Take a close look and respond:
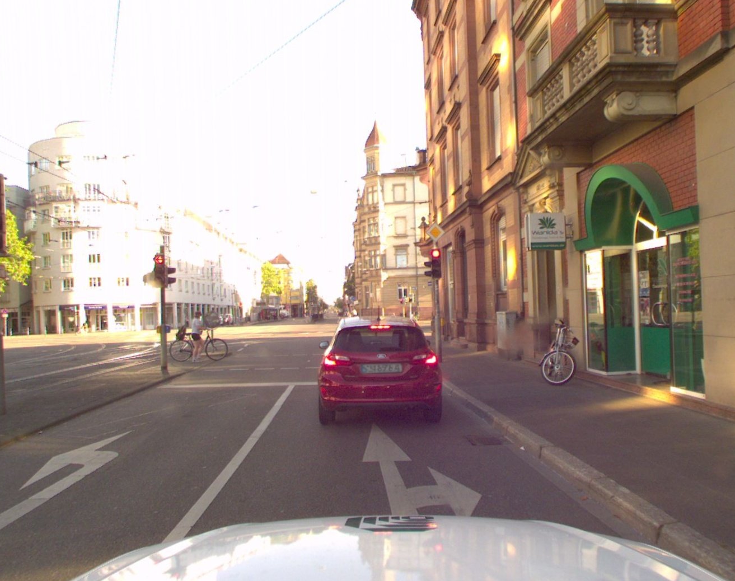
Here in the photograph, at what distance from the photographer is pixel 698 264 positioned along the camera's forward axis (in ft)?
22.4

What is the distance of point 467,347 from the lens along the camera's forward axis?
59.9 ft

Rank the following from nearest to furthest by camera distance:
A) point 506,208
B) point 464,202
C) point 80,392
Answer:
1. point 80,392
2. point 506,208
3. point 464,202

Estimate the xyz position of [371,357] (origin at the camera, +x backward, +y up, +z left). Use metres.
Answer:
(-7.04, -0.87, -0.07)

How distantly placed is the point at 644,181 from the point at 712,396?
3.06 meters

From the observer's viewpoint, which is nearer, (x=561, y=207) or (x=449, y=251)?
(x=561, y=207)

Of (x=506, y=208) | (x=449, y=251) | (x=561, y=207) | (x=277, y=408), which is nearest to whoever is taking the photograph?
(x=277, y=408)

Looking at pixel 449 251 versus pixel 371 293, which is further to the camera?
pixel 371 293

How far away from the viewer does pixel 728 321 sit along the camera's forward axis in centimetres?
633

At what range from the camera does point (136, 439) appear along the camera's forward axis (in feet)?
22.0

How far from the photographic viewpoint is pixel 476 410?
26.7ft

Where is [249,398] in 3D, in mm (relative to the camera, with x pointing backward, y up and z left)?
(-9781, -1931, 2094)

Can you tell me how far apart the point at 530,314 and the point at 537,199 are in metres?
2.74

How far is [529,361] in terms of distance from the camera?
12.4 meters

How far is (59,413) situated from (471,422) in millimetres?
6118

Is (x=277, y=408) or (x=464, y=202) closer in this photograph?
(x=277, y=408)

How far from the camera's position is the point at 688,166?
7.12 metres

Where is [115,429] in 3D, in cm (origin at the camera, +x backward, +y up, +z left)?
(-741, -186, 341)

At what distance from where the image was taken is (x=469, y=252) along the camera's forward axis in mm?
18063

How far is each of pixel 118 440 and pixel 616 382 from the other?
24.8 ft

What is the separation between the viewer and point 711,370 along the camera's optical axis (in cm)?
663

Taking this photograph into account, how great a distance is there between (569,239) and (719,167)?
4247 mm

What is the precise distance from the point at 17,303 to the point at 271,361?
6848 centimetres
